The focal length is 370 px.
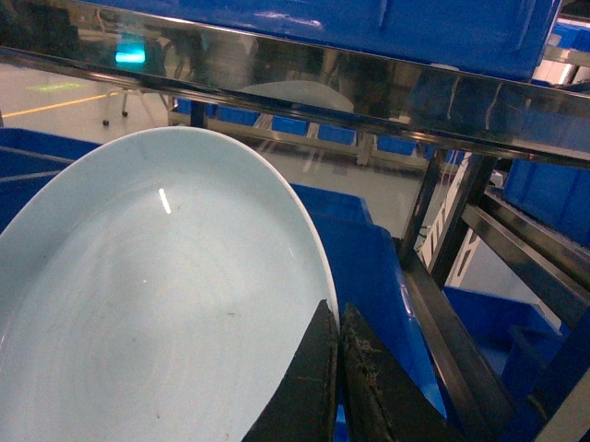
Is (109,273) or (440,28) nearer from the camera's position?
(109,273)

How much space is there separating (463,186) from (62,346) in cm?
98.7

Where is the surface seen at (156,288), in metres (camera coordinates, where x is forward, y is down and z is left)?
(0.150, 0.024, 0.058)

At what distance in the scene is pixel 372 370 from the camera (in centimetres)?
7.3

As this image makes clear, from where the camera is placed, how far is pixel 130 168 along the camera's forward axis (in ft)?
0.520

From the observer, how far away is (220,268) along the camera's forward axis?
0.141 m

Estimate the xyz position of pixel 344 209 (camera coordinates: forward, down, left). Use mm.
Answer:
(1114, -62, -134)

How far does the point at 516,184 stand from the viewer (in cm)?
105.3

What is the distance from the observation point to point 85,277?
0.162m

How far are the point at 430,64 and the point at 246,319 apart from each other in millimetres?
220

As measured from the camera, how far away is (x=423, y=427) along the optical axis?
0.061 m

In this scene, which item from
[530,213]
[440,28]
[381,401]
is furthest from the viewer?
[530,213]

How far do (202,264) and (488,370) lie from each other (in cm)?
56.2

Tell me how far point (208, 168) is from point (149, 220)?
0.120 ft

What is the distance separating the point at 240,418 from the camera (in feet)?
0.375

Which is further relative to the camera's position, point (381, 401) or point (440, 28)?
point (440, 28)

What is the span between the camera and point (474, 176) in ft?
3.113

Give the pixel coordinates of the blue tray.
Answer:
(364,276)
